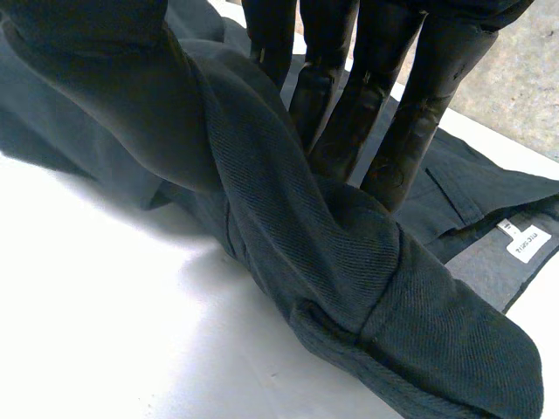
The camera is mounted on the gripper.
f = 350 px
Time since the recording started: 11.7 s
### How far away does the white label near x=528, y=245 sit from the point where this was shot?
273 mm.

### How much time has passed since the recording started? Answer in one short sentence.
11.7 seconds have passed since the recording started.

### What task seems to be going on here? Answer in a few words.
Handling or folding clothing

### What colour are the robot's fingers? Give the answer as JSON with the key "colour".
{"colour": "black"}

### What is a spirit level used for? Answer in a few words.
Checking that a surface is level

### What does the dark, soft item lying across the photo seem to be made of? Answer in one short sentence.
It seems to be made of ribbed or woven fabric.

